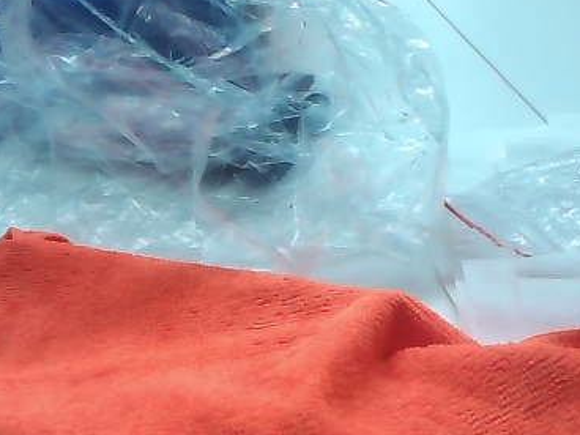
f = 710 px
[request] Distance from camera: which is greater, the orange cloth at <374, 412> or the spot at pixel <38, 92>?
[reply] the spot at pixel <38, 92>
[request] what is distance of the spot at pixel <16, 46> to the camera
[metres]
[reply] 0.345 metres
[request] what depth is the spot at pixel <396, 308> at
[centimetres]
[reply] 25.5 centimetres
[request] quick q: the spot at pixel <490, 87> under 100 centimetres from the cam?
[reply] yes
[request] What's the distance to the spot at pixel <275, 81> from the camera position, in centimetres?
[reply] 33.8 centimetres
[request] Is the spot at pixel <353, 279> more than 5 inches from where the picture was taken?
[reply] yes
